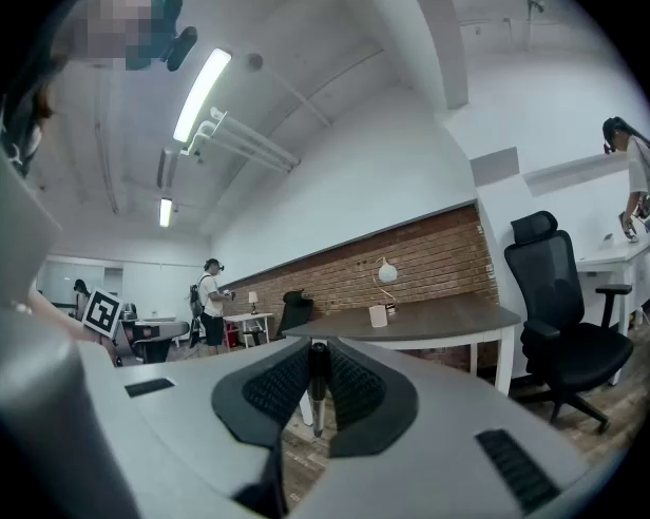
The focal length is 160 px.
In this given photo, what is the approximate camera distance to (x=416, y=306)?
105.1 centimetres

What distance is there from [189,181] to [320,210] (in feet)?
9.036

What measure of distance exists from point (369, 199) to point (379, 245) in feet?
1.459

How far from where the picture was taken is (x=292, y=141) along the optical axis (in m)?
2.078

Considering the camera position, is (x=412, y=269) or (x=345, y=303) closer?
(x=412, y=269)

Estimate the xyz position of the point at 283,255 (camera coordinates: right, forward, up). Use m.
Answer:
(-0.568, 2.126, 0.051)

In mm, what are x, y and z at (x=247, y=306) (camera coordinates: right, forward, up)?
(-1545, 2918, -937)

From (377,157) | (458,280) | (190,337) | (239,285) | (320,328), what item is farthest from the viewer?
(239,285)

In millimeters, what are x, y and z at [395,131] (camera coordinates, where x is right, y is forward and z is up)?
(718, 1292, 1310)

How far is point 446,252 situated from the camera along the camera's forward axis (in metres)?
1.127

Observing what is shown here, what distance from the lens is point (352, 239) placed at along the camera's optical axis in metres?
1.544

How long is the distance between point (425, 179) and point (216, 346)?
303.7 centimetres

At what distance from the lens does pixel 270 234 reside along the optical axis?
2.355 metres

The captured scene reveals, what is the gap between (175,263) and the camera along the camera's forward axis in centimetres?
343.5

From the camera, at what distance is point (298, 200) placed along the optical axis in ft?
6.698

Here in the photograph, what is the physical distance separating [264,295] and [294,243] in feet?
3.920

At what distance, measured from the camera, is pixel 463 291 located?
1.020m

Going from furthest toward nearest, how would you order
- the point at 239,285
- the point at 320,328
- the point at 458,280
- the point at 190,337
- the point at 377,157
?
the point at 239,285, the point at 190,337, the point at 377,157, the point at 458,280, the point at 320,328

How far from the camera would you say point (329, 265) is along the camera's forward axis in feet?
5.955

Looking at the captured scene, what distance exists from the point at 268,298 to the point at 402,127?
289.5 centimetres

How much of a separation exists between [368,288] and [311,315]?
0.822 meters

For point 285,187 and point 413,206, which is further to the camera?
point 285,187

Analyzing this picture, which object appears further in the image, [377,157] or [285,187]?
[285,187]
